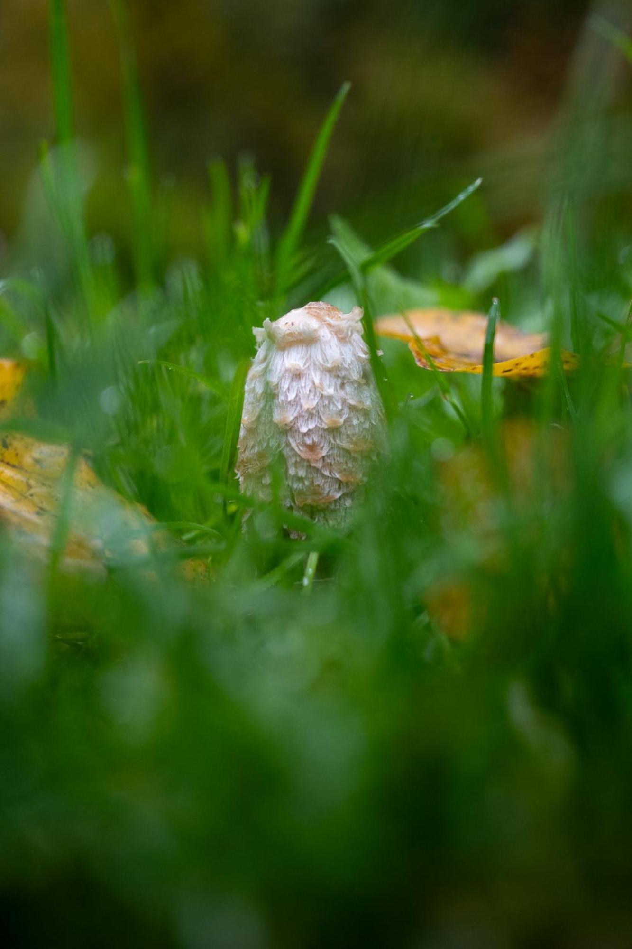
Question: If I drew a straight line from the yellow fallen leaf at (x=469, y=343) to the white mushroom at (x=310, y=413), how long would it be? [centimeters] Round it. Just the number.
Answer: 9

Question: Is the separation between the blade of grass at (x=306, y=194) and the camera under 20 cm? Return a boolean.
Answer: false

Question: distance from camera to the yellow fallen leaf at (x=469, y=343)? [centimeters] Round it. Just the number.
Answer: 41

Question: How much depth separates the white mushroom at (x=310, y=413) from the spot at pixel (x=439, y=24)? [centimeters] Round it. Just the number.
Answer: 10

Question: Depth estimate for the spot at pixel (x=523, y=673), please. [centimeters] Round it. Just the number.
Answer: 26

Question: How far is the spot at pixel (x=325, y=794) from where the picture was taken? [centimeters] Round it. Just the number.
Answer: 24

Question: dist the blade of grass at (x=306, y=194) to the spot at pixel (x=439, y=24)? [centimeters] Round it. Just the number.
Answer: 7

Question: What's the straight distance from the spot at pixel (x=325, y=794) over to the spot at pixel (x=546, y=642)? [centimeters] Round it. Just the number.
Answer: 6

